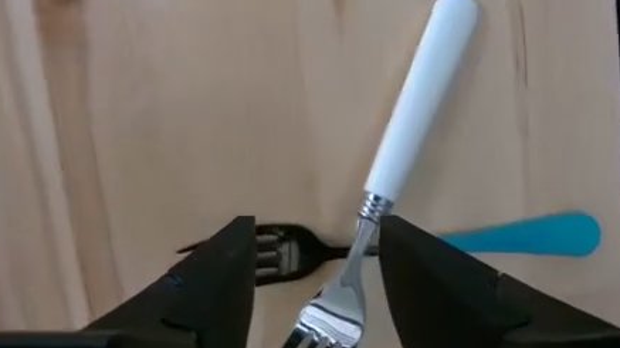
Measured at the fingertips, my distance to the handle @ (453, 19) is 11 centimetres.
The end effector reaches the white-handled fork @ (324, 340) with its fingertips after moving 1 centimetre right, 7 centimetres down and 4 centimetres forward.
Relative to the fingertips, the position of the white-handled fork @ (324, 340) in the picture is lower.
